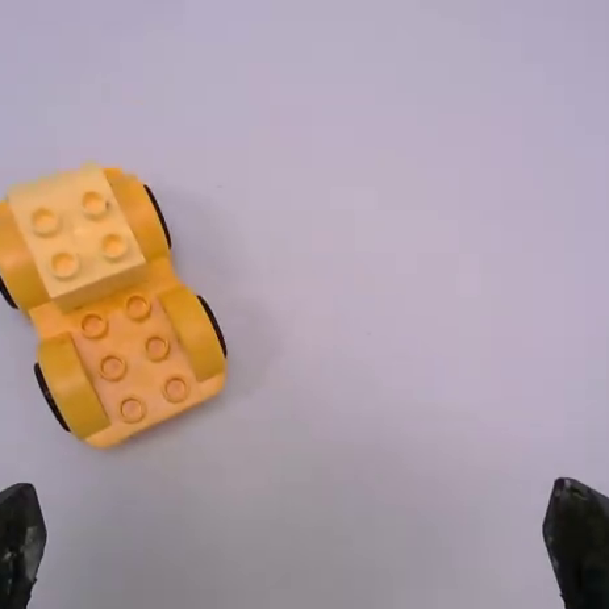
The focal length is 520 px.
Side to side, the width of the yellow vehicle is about 0.05 m.
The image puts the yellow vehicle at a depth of 0.18 m.
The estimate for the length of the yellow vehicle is 0.09 m.
